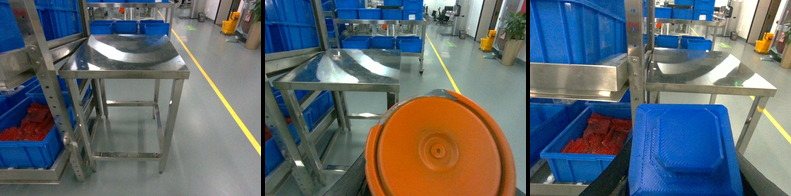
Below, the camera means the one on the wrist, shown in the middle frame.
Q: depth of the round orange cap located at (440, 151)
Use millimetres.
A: 71 mm.
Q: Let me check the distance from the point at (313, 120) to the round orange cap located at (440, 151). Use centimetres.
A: 132.7 cm.
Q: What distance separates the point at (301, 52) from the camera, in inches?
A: 38.0 in.
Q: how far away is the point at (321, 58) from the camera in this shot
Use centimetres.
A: 100.7 cm.
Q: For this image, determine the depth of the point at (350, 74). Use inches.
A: 30.9 in.
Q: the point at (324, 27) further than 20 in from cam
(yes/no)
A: Yes.
